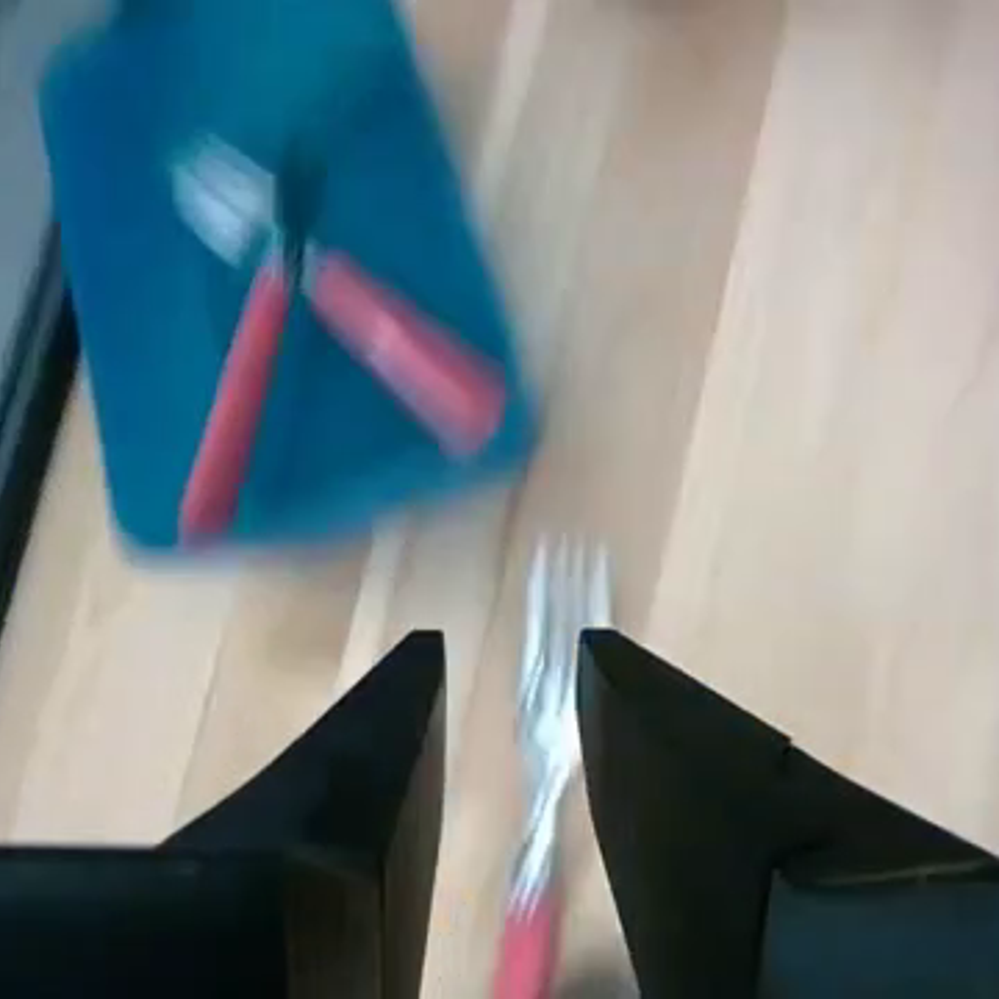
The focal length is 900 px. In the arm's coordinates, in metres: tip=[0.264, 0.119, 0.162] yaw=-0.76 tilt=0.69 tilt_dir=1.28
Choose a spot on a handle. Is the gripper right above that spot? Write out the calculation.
Handle: pixel (431, 370)
Going straight down, the gripper lands at: (662, 711)
Gap right in the image ≈ -0.056 m
Gap up in the image ≈ 0.098 m
Image right, in the arm's axes = (cos(yaw), sin(yaw)) = (cos(-0.76), sin(-0.76)) = (0.725, -0.689)
Image up, in the arm's axes = (-sin(yaw), cos(yaw)) = (0.689, 0.725)
Move = gap right × image right + gap up × image up = -0.056 × (0.725, -0.689) + 0.098 × (0.689, 0.725) = (0.027, 0.110) m
Target = tip + move = (0.264, 0.119) + (0.027, 0.110) = (0.291, 0.229) m
Length of the move = √(0.027² + 0.110²) = 0.113 m
Lined up (within 0.02 m)? 0.113 ≥ 0.02, so no
